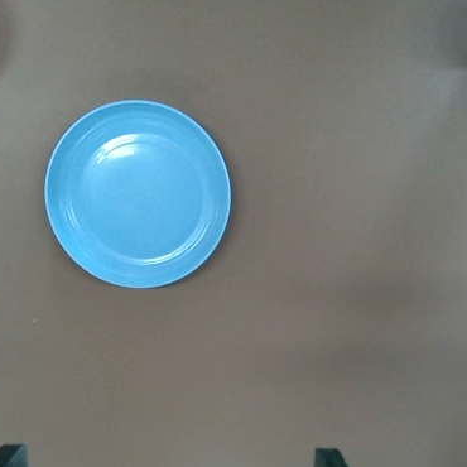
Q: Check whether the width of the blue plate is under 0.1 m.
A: Nope
